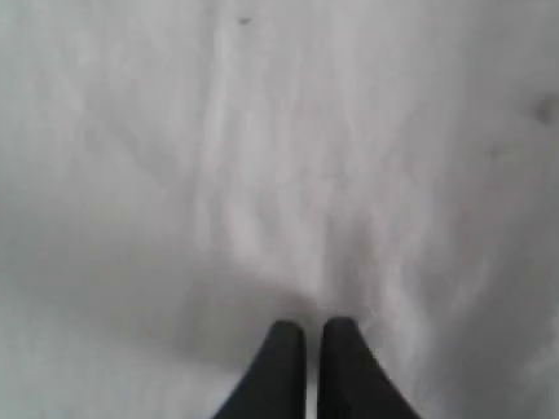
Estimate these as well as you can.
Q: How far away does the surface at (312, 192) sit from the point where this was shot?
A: Depth: 121 millimetres.
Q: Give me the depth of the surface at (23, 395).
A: Depth: 164 millimetres.
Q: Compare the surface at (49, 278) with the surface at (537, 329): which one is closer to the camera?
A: Looks like the surface at (537, 329).
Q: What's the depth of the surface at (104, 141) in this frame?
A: Maybe 134 millimetres.
